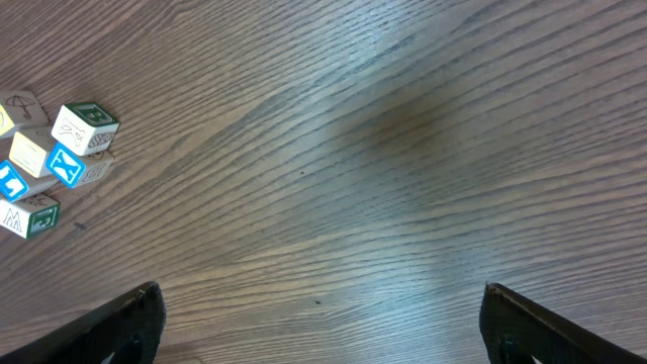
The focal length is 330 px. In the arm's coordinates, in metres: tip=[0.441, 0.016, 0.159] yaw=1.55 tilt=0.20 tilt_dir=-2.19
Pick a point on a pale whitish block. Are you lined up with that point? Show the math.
Pale whitish block: at (23, 115)
Spot straight below the gripper: (358, 160)
Gap right in the image ≈ -0.280 m
Gap up in the image ≈ 0.029 m
Image right, in the arm's axes = (cos(yaw), sin(yaw)) = (cos(1.55), sin(1.55)) = (0.021, 1.000)
Image up, in the arm's axes = (-sin(yaw), cos(yaw)) = (-1.000, 0.021)
Move = gap right × image right + gap up × image up = -0.280 × (0.021, 1.000) + 0.029 × (-1.000, 0.021) = (-0.035, -0.279) m
New position = tip + move = (0.441, 0.016) + (-0.035, -0.279) = (0.406, -0.263) m
Length of the move = √((-0.035)² + (-0.279)²) = 0.281 m
Lined up (within 0.02 m)? 0.281 ≥ 0.02, so no
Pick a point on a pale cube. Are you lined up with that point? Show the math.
Pale cube: at (86, 126)
Spot straight below the gripper: (358, 160)
Gap right in the image ≈ -0.210 m
Gap up in the image ≈ 0.024 m
Image right, in the arm's axes = (cos(yaw), sin(yaw)) = (cos(1.55), sin(1.55)) = (0.021, 1.000)
Image up, in the arm's axes = (-sin(yaw), cos(yaw)) = (-1.000, 0.021)
Move = gap right × image right + gap up × image up = -0.210 × (0.021, 1.000) + 0.024 × (-1.000, 0.021) = (-0.028, -0.209) m
New position = tip + move = (0.441, 0.016) + (-0.028, -0.209) = (0.413, -0.193) m
Length of the move = √((-0.028)² + (-0.209)²) = 0.211 m
Lined up (within 0.02 m)? 0.211 ≥ 0.02, so no
